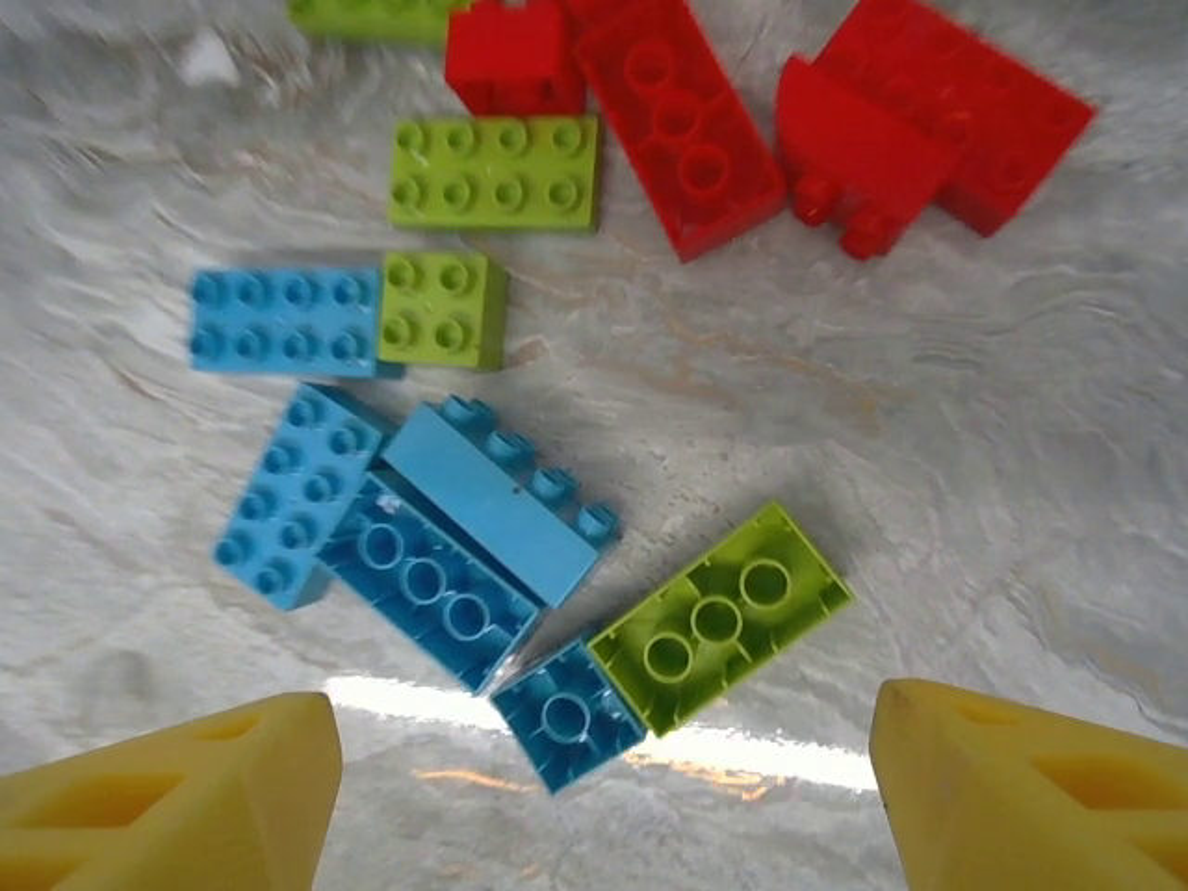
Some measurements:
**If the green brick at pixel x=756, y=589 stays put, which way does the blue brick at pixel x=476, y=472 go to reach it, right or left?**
right

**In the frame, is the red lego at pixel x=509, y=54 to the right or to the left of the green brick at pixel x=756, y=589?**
left

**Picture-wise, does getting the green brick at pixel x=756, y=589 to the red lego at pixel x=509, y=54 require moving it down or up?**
up

